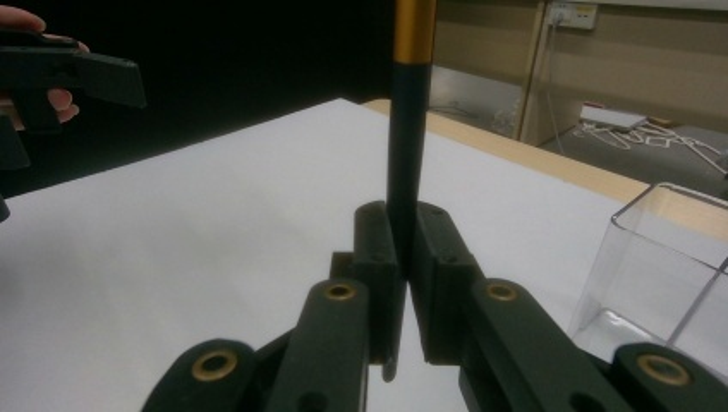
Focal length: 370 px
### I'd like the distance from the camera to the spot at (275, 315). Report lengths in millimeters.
270 mm

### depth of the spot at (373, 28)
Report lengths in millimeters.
1130 mm

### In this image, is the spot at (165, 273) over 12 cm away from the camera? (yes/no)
yes

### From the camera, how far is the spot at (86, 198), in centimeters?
41.3 cm

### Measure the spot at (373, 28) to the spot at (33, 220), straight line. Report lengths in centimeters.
100.1 cm

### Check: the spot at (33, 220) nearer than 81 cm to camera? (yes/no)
yes

